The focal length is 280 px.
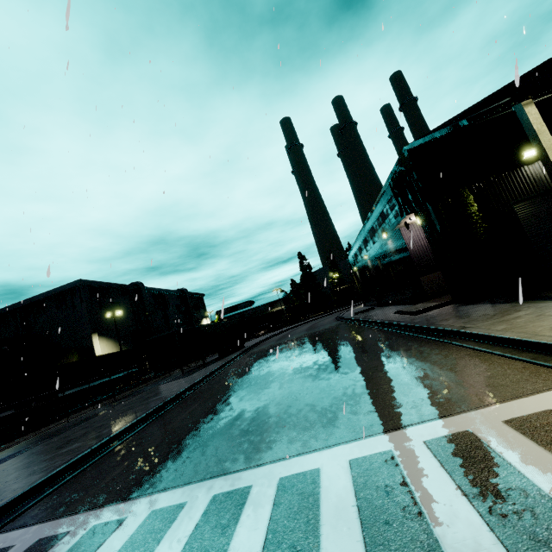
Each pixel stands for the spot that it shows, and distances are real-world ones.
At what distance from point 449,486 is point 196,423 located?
7.31 meters

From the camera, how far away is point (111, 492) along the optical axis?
5.38m

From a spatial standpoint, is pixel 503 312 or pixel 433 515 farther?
pixel 503 312

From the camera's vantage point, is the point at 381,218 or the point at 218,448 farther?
the point at 381,218

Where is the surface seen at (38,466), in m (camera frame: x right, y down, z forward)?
(-7.08, 5.66, 8.22)

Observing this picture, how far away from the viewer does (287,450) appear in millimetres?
4785

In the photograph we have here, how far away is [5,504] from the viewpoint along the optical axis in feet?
19.1

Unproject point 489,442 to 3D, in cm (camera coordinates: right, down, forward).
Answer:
(261, 203, 337)

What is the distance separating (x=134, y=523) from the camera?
13.4 ft

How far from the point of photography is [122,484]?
563 centimetres

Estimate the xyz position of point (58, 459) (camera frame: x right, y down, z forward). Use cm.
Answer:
(-653, 550, 828)

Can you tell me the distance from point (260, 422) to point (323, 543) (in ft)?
13.6

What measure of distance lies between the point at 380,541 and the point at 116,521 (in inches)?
162

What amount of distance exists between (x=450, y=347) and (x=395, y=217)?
12455mm

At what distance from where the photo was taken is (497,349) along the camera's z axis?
6.17 meters

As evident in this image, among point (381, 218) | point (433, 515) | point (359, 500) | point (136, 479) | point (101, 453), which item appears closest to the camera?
point (433, 515)

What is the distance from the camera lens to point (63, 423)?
58.0 ft

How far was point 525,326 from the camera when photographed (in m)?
6.51

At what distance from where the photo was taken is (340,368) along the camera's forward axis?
9.35 m

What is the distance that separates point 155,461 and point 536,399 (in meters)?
7.33

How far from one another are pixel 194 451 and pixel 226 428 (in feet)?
3.40

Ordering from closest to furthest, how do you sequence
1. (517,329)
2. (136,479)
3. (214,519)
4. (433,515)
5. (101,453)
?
(433,515) → (214,519) → (136,479) → (517,329) → (101,453)
